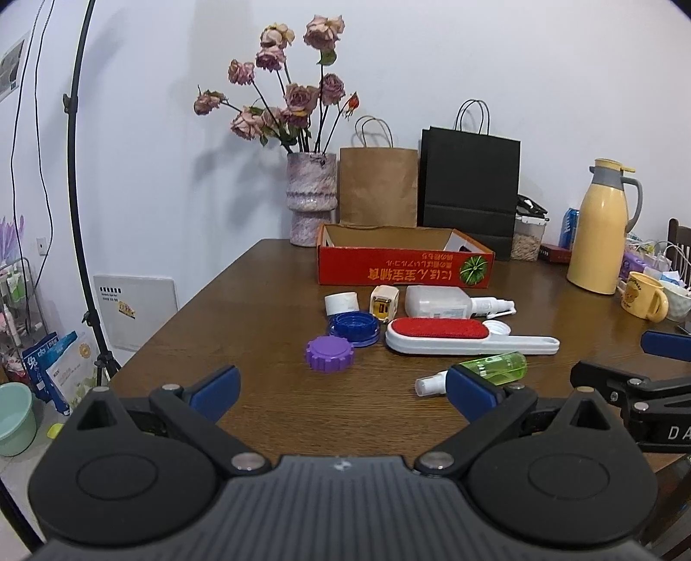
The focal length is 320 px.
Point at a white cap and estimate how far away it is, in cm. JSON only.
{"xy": [339, 302], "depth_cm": 42.1}
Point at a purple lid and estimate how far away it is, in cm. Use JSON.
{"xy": [327, 353], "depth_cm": 33.4}
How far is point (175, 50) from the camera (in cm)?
70.9
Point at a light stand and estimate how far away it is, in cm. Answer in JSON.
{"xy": [106, 361], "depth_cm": 70.4}
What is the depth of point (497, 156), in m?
0.698
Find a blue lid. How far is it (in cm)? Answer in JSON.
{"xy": [358, 328], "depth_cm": 37.5}
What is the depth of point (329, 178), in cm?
75.5
